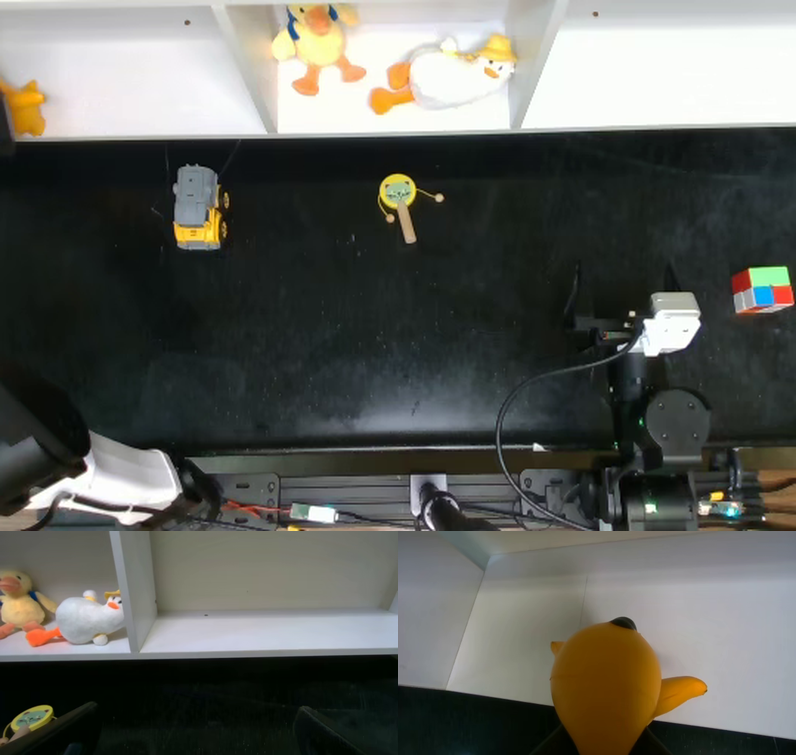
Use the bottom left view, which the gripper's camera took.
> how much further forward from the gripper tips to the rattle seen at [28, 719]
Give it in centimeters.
13 centimeters
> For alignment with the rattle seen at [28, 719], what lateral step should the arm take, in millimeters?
252 millimeters to the left
